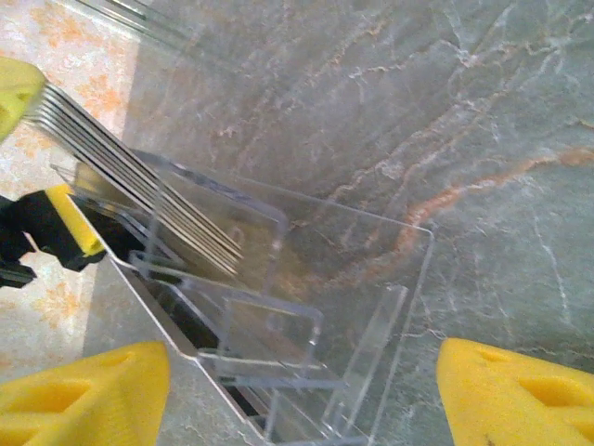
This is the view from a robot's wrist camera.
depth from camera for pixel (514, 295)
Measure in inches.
4.2 in
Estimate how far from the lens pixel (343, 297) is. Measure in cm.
15.6 cm
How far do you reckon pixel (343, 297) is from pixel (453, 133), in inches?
3.1 in
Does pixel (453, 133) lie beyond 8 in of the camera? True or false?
false
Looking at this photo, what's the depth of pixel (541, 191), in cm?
10.6 cm
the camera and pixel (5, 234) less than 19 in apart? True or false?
true
